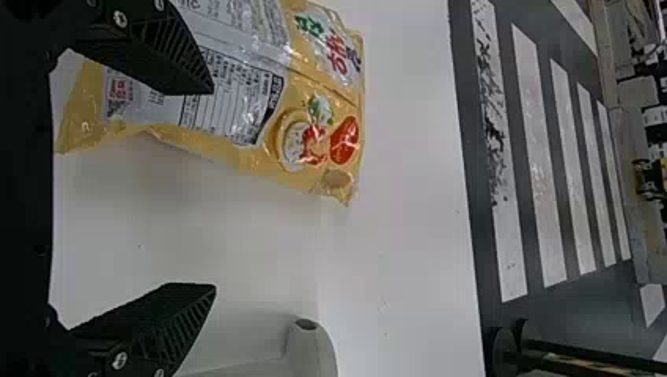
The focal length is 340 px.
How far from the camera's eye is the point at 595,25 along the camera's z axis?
5.198m

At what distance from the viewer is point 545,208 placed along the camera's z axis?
9.318ft

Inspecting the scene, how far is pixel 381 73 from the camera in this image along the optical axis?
1.474 ft

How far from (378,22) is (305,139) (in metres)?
0.272

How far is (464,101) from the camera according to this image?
2.173 m

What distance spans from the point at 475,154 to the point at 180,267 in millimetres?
2173

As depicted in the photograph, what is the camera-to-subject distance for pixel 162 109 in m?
0.202

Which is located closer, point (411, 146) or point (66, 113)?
point (66, 113)

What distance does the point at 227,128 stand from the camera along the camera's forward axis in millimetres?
227

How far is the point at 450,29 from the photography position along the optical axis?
219.4cm

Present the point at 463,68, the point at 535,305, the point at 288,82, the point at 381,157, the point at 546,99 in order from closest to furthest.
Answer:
1. the point at 288,82
2. the point at 381,157
3. the point at 463,68
4. the point at 535,305
5. the point at 546,99

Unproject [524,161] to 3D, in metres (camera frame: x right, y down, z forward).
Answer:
(1.470, -0.206, 2.690)

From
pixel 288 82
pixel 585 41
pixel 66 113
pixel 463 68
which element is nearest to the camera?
pixel 66 113

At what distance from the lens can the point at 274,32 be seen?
9.81 inches

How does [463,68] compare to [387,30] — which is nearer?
[387,30]

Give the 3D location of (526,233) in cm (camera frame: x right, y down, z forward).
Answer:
(139.3, 34.5, 252.8)

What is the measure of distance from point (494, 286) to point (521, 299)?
1.309ft

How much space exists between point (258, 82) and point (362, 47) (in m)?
0.161

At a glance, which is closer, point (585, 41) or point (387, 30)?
point (387, 30)

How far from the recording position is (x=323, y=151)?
0.962 ft

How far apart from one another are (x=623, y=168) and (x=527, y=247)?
3923 millimetres

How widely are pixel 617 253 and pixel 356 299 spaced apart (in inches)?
208.07

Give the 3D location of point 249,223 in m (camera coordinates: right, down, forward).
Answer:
(-0.077, 0.032, 0.295)
